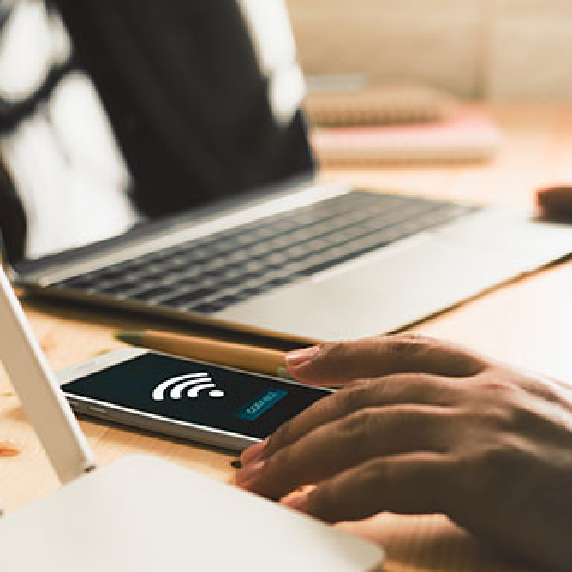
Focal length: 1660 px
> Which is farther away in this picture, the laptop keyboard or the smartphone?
the laptop keyboard
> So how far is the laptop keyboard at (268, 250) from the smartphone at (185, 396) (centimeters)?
approximately 23.6 cm
